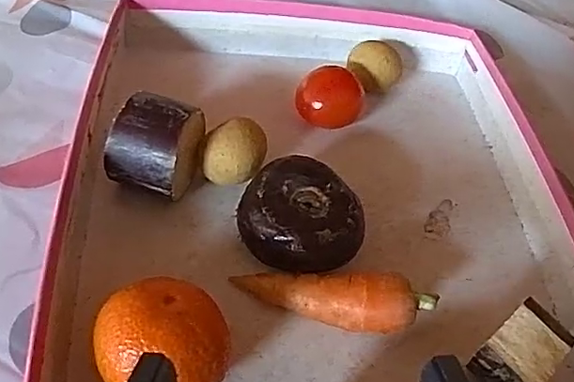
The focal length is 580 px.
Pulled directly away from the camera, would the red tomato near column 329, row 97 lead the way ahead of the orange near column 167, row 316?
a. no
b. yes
b
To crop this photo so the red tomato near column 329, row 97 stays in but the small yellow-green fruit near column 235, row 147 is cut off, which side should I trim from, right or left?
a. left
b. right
a
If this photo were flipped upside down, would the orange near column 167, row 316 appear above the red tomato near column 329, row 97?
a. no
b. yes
b
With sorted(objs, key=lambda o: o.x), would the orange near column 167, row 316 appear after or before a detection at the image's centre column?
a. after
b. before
b
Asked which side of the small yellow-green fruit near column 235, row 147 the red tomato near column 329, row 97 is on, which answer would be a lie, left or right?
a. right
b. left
b
